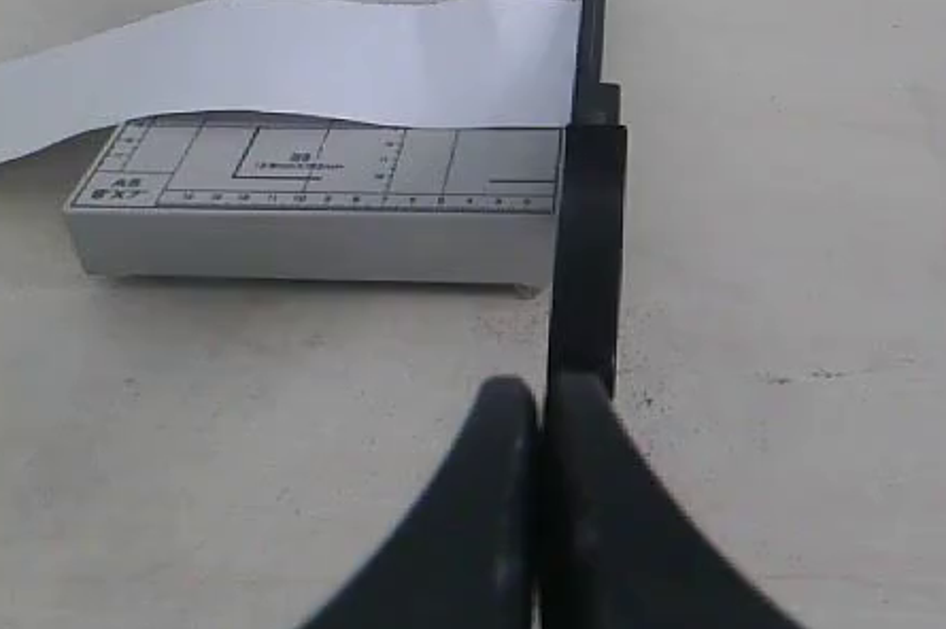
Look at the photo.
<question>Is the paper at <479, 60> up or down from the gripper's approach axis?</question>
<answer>The gripper should go down.</answer>
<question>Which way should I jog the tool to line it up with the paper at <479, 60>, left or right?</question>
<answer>That's left.</answer>
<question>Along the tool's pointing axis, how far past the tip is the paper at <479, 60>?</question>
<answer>It's 32.8 cm.</answer>
